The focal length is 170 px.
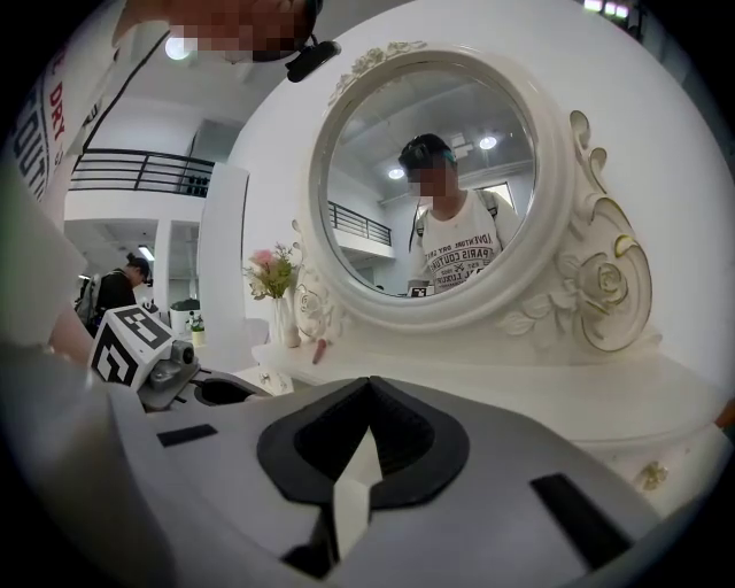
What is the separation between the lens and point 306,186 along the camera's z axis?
396mm

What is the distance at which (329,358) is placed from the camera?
11.67 inches

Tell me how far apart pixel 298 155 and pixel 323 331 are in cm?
55.9

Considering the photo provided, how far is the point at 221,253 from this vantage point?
0.823 m

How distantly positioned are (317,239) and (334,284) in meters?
0.119

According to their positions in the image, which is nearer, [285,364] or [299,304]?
[285,364]

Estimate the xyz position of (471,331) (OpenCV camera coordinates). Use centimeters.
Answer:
(13.3, 5.2, 20.6)

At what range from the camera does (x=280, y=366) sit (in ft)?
0.901

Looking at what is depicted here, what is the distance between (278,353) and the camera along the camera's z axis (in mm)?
348

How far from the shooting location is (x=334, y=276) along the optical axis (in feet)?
1.137

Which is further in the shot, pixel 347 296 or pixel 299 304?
pixel 299 304

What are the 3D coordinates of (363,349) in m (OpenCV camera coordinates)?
(-0.012, 0.110, 0.320)

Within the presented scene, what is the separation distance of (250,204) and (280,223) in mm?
542

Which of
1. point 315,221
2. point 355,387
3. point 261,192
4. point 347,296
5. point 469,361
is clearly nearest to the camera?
point 355,387

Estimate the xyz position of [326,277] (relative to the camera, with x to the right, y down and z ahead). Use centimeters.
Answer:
(-9.1, -3.1, 35.9)

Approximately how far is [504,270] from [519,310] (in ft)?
0.172

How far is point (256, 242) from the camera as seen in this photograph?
0.723 meters

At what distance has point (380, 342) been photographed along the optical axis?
294 millimetres

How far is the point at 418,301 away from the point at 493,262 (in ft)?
0.371

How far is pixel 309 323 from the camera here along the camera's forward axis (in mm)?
402

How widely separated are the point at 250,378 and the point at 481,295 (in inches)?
18.71

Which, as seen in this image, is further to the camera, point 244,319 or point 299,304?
point 244,319

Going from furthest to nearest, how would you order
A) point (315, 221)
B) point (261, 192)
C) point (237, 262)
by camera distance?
point (237, 262) → point (261, 192) → point (315, 221)
